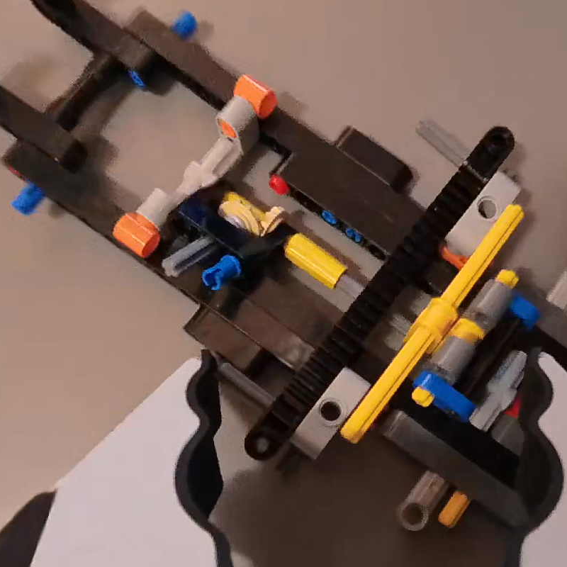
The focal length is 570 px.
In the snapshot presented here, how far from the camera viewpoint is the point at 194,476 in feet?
0.314

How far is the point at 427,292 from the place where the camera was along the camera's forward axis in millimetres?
154

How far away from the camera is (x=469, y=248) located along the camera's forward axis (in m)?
0.143

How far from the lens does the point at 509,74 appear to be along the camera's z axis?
0.586 ft

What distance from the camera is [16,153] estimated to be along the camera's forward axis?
0.175 meters

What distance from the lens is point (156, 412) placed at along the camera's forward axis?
0.110 meters

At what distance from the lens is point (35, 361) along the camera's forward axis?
6.53 inches

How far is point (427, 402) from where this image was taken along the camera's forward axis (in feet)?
0.442

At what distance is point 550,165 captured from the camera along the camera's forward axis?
169 mm
